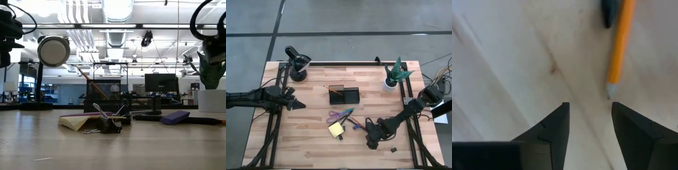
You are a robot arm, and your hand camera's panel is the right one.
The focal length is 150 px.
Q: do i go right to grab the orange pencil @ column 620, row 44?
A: yes
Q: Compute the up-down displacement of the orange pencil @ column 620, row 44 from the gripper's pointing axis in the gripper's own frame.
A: up 4.5 cm
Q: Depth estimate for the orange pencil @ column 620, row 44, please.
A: 10.0 cm
